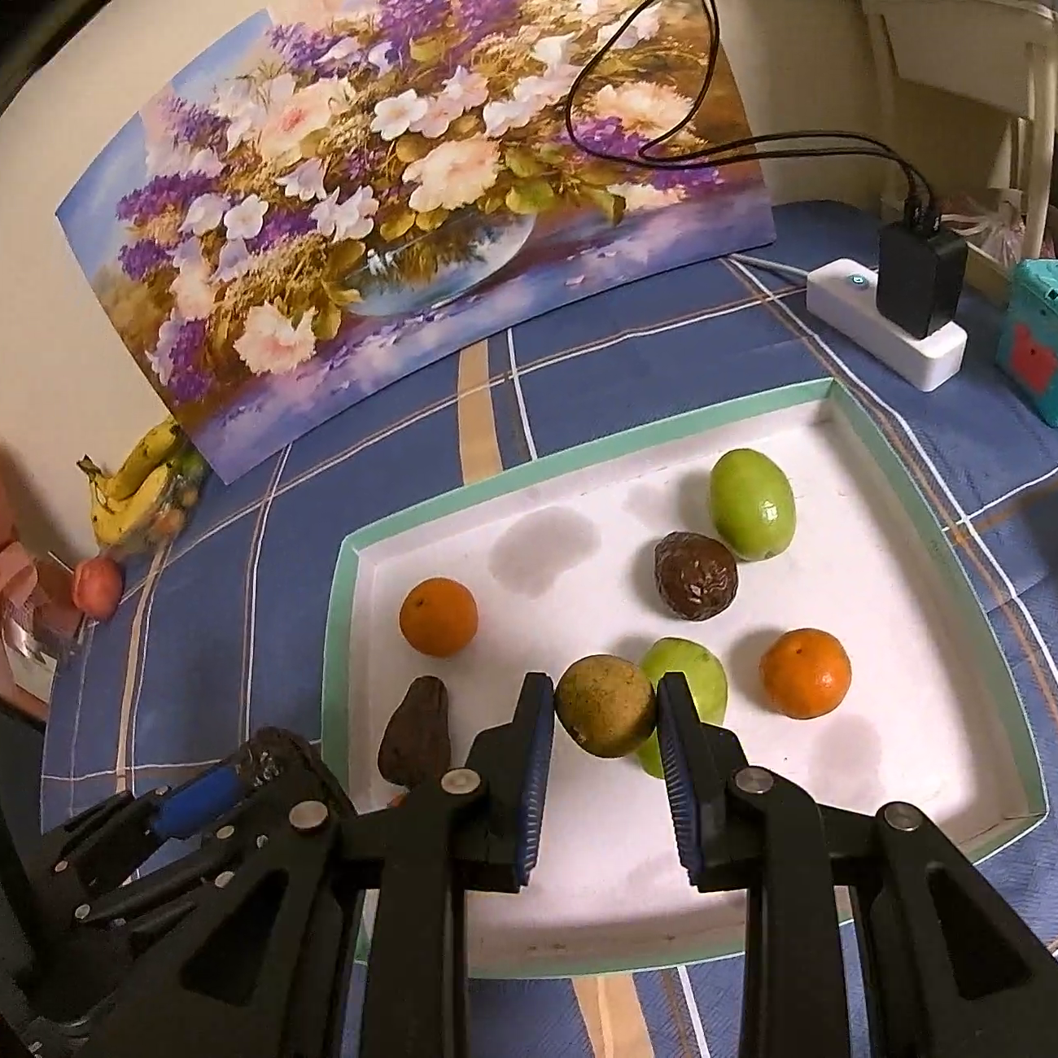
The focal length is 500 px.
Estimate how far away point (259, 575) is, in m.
0.316
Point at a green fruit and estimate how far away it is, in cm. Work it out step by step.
Pixel: (753, 504)
Edge pixels: (752, 450), (752, 560)
Size in pixels = 560 - 450 = 110 px
True size ≈ 4.7 cm
Depth = focal length × true size / size in pixels = 500 × 4.7 / 110 = 21.4 cm
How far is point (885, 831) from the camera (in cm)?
6.1
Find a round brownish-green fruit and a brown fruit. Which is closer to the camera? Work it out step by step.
Round brownish-green fruit: at (603, 692), depth ≈ 11.1 cm
Brown fruit: at (693, 567), depth ≈ 19.4 cm
Depths: 11.1 < 19.4
Closer: round brownish-green fruit
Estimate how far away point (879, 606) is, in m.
0.192
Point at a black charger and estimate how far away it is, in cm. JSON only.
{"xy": [920, 259], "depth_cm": 18.7}
